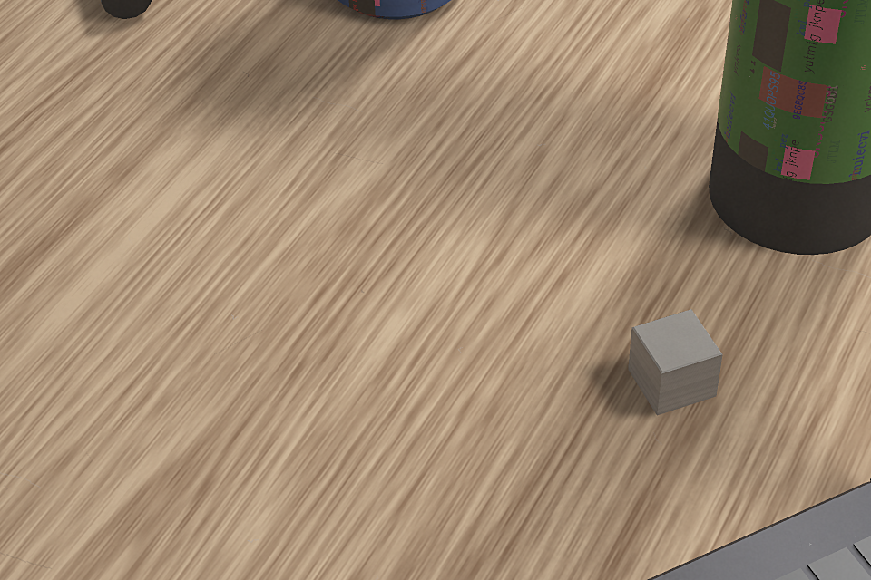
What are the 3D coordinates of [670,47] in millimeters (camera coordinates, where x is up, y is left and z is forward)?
(116, -112, 781)

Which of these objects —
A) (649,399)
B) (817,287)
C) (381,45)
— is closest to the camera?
(649,399)

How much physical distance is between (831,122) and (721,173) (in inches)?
2.58

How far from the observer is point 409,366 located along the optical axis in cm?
64.4

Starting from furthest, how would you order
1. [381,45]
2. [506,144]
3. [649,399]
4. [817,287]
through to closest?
[381,45]
[506,144]
[817,287]
[649,399]

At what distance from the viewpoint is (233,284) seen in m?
0.678

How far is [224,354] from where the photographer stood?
2.135 feet

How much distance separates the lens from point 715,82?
0.763m

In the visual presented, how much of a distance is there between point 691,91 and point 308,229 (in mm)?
194

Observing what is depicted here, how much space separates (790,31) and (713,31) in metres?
0.184

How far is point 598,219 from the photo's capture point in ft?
2.296

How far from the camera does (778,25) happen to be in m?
0.610

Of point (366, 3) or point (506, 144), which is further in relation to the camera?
point (366, 3)

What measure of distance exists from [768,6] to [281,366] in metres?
0.232

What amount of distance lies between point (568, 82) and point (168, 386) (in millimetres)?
248

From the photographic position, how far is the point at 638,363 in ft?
2.057

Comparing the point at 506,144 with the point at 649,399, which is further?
the point at 506,144

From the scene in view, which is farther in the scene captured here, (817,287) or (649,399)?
(817,287)

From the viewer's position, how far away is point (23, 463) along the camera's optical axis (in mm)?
615

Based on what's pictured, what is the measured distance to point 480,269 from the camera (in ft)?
2.233

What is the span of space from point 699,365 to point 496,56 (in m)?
0.230

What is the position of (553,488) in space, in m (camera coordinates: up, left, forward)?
(-0.073, -0.043, 0.601)

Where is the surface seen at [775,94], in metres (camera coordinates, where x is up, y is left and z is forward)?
(0.075, -0.131, 0.631)
